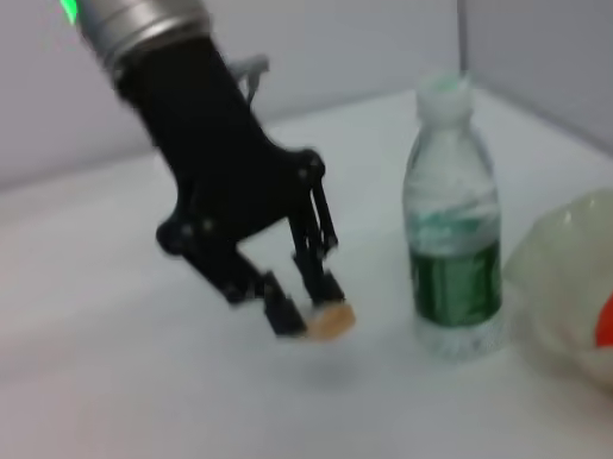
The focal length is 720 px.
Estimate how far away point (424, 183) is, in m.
0.425
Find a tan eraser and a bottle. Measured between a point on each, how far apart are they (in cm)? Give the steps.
Tan eraser: pixel (337, 318), depth ≈ 41.3 cm
Bottle: pixel (450, 201), depth ≈ 42.3 cm
Difference across the image ≈ 9.4 cm
Depth difference = 42.3 - 41.3 = 1.0 cm
Straight-line distance = √(difference across the image² + depth difference²) = √(9.4² + 1.0²) = 9.5 cm
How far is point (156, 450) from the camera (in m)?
0.437
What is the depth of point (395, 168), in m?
0.740
